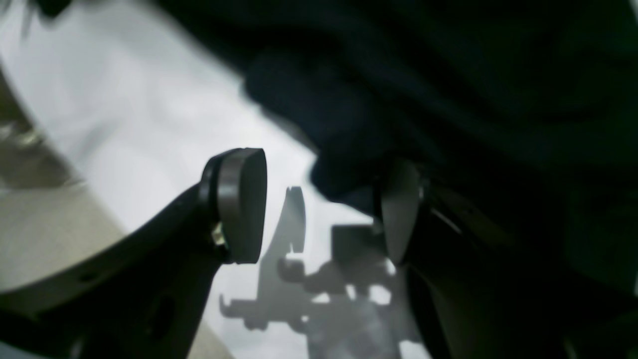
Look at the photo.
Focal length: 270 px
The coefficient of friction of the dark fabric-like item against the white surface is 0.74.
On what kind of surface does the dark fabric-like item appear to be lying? The dark fabric-like item appears to be lying on a white surface.
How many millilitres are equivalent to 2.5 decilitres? 250 millilitres
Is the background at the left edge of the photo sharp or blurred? The background at the left edge of the photo is blurred.
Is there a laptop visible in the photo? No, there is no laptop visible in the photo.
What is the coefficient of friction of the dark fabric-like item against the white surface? The coefficient of friction is 0.74.
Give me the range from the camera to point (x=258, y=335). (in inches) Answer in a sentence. The camera is 8.4 in from point (x=258, y=335).
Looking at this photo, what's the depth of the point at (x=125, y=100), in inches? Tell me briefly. Maybe 9.0 in.
